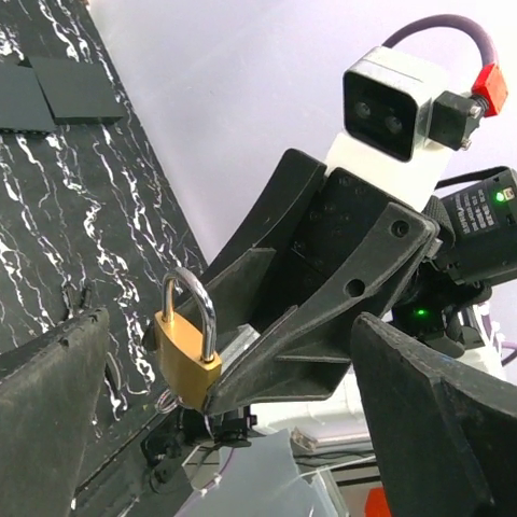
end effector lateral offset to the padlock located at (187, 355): 16 millimetres left
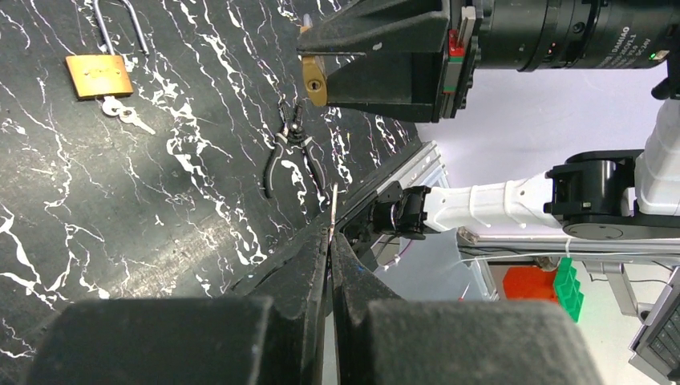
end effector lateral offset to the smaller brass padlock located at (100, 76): 264 millimetres left
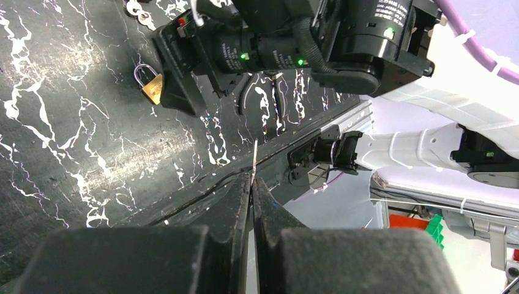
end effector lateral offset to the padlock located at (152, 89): 149 millimetres left
